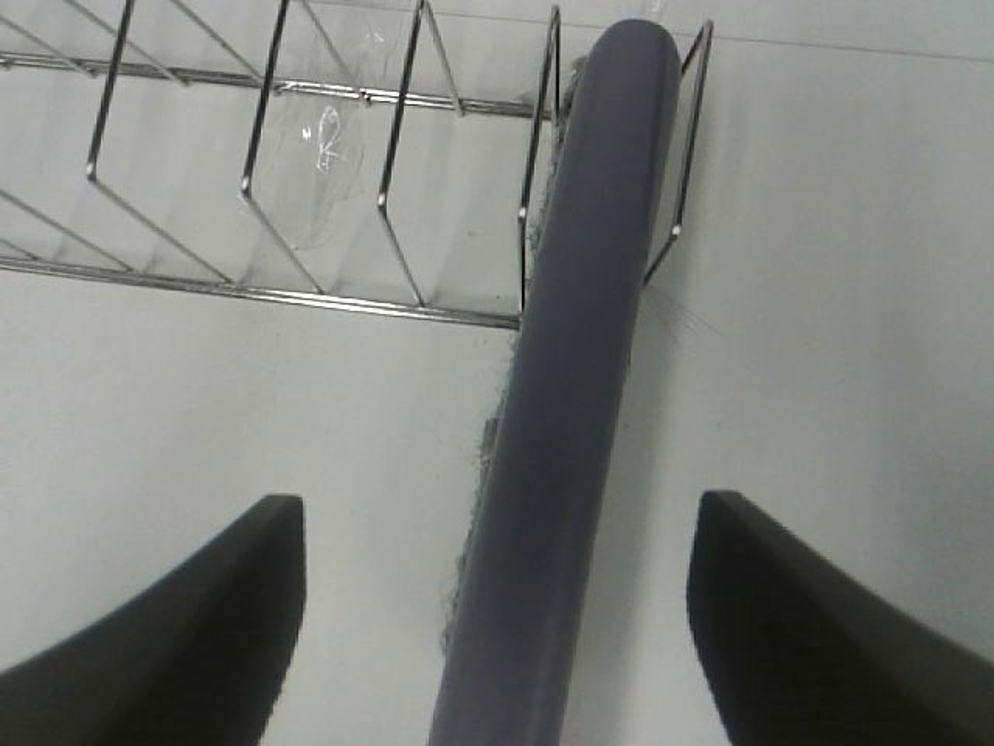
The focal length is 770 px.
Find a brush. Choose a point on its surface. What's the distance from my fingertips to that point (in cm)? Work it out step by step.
Where the fingertips would meet: pixel (498, 548), depth ≈ 12.0 cm
Brush: pixel (583, 311), depth ≈ 19.6 cm
Forward = object depth - fingertip depth = 19.6 - 12.0 = 7.6 cm
Right of the fingertips ≈ 2.1 cm
Down from the fingertips ≈ -4.0 cm
Distance = sqrt(forward^2 + right^2 + down^2) = sqrt(7.6^2 + 2.1^2 + (-4.0)^2) = 8.8 cm
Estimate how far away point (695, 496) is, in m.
0.29
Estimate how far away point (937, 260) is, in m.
0.30
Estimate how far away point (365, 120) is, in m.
0.32
